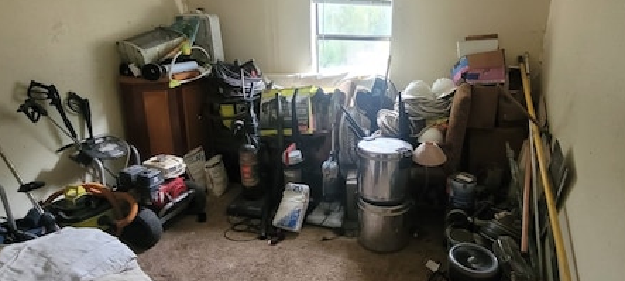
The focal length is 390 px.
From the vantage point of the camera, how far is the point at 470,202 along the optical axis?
8.34ft

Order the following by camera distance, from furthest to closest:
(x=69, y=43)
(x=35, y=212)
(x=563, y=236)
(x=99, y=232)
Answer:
(x=69, y=43)
(x=35, y=212)
(x=99, y=232)
(x=563, y=236)

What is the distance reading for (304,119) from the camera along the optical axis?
3102 millimetres

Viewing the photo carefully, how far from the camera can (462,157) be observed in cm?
282

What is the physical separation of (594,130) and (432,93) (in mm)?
1652

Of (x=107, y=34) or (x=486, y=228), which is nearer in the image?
(x=486, y=228)

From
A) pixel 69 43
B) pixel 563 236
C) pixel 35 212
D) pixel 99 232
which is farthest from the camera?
pixel 69 43

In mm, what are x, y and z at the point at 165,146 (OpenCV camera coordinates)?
(-1247, 44, 3380)

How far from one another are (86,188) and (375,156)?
192cm

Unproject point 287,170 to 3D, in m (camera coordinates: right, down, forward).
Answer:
(-0.20, 0.23, 3.12)

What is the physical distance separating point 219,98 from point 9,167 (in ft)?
5.07

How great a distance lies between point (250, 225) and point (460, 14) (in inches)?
92.7

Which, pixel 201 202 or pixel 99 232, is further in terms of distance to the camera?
pixel 201 202

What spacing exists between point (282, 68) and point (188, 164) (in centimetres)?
126

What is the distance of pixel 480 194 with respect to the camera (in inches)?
103

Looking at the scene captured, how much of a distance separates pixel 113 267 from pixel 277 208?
145cm

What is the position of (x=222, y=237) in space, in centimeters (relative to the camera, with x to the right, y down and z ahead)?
(-64, 69, 284)

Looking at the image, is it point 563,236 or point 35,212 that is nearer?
point 563,236

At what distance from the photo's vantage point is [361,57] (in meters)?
3.56

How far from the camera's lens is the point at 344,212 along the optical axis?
2.95m

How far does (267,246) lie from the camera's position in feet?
8.92

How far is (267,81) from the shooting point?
3643 millimetres

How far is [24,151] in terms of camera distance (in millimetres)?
2646
